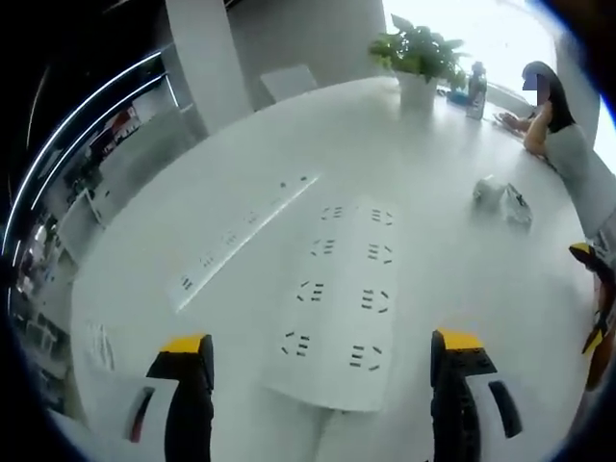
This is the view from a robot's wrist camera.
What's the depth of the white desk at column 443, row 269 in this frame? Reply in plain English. Relative to the camera, the white desk at column 443, row 269 sits at a depth of 18.2 cm.
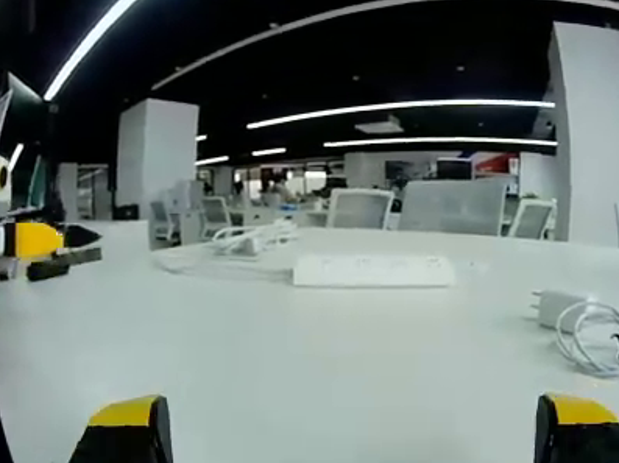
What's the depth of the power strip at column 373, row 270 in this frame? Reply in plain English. Relative to the camera, the power strip at column 373, row 270 sits at a depth of 39.2 cm.
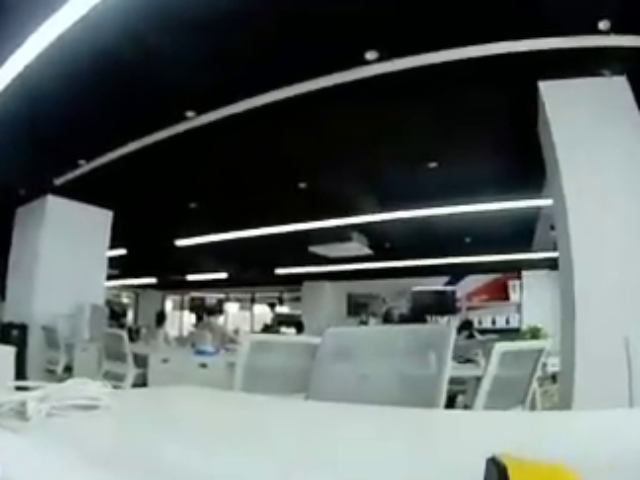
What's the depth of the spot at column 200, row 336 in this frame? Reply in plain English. Relative to the camera, the spot at column 200, row 336 sits at a depth of 450.1 cm.
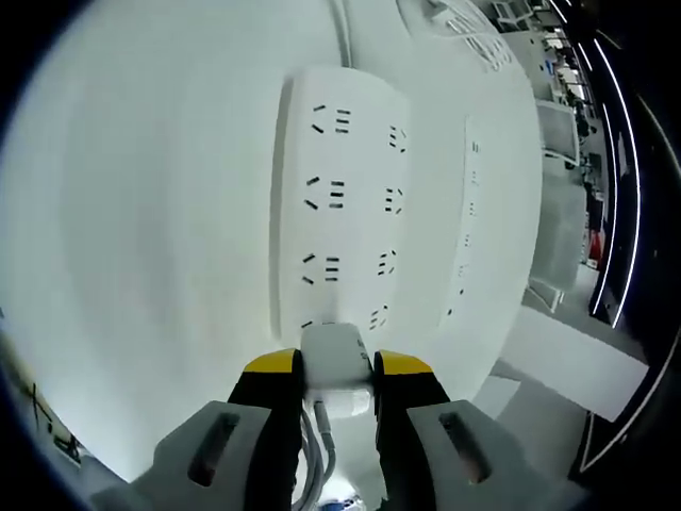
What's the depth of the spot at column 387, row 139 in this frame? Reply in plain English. Relative to the camera, the spot at column 387, row 139 sits at a depth of 13.1 cm.
